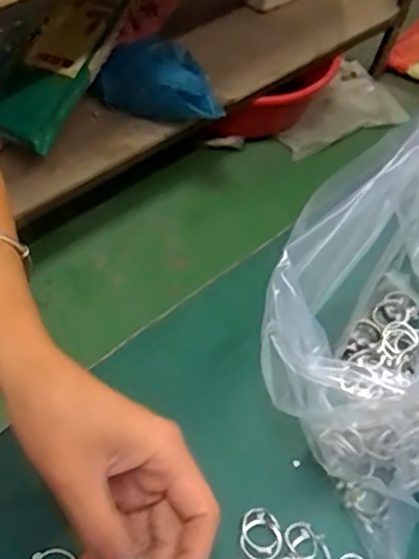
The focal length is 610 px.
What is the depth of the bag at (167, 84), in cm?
124.8
